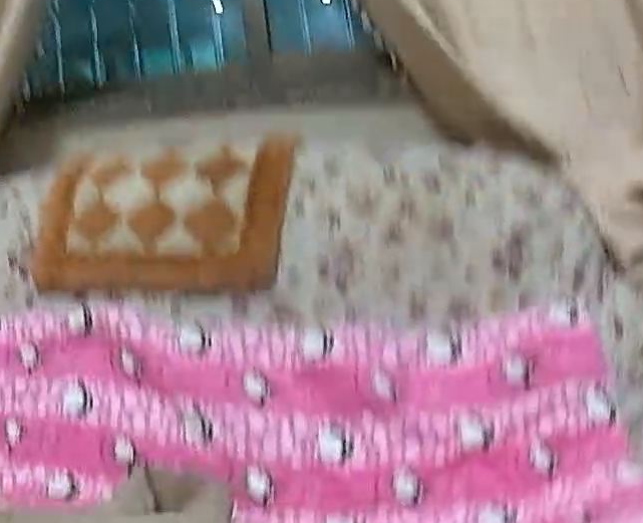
The camera's distance to the spot at pixel x=29, y=88 comes out to 143cm.
Along the camera's viewing axis, the spot at pixel x=632, y=281 is 86cm out.
Seen from the camera, the spot at pixel x=142, y=311 lies at a depth of 87cm.
The camera depth at the spot at pixel x=40, y=200 is 97cm.
The spot at pixel x=363, y=452 appears at a camera distance of 74cm.
Measured from the camera, the spot at pixel x=507, y=333 is 81cm away.
The real-world distance between the spot at pixel x=641, y=507 and the spot at pixel x=29, y=88 is approximately 154cm.
distance from the spot at pixel x=40, y=200 to the spot at pixel x=363, y=452 is roughly 67cm
